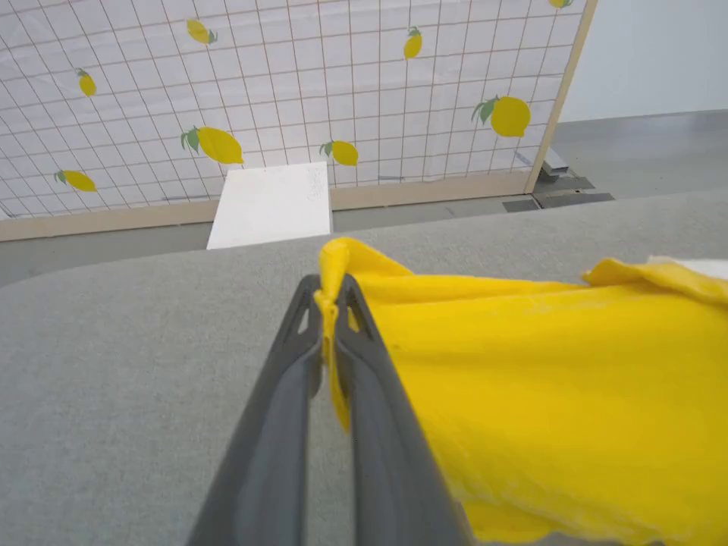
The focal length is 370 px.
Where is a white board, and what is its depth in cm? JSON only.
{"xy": [273, 205], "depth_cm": 71.0}
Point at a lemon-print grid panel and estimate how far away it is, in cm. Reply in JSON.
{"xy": [286, 90], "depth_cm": 68.2}
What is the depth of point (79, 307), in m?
0.30
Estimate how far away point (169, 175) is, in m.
0.81
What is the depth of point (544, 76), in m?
0.67
